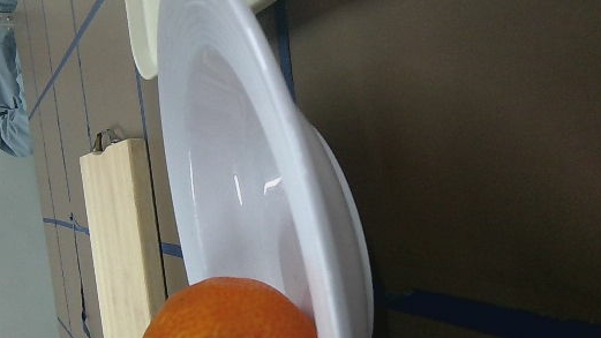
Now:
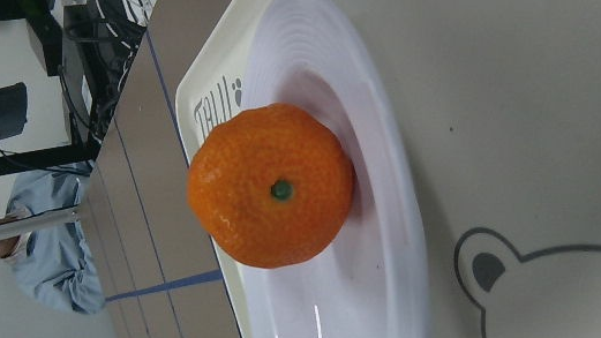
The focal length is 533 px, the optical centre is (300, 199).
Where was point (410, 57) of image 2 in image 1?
out of view
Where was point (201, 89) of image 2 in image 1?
out of view
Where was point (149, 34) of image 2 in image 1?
out of view
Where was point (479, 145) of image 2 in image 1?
out of view
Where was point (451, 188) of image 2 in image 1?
out of view
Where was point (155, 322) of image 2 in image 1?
[65, 102]
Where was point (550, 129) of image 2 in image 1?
out of view
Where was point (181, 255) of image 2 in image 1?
out of view
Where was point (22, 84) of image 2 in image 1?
out of view
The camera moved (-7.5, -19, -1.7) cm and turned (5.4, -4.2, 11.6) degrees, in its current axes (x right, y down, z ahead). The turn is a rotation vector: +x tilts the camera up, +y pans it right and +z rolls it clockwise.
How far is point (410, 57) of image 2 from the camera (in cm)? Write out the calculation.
In image 1: out of view, so can't triangulate
Depth ≈ 20.9 cm
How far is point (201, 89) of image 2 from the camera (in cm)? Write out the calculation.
In image 1: out of view, so can't triangulate
Depth ≈ 40.5 cm
